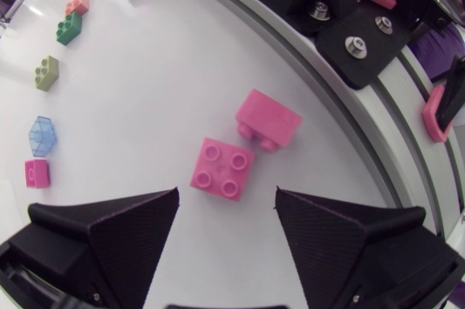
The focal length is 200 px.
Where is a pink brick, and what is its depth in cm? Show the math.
Pixel: (222, 170)
Edges: (197, 161), (247, 177)
Span in pixels = sqrt((247 - 197)**2 + (177 - 161)**2) = 52 px
Physical span ~ 3.2 cm
Depth = focal length * physical span / span in pixels = 200 * 3.2 / 52 = 12.3 cm
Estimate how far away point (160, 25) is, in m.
0.15
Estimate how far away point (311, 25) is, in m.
0.09
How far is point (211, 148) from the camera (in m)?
0.12
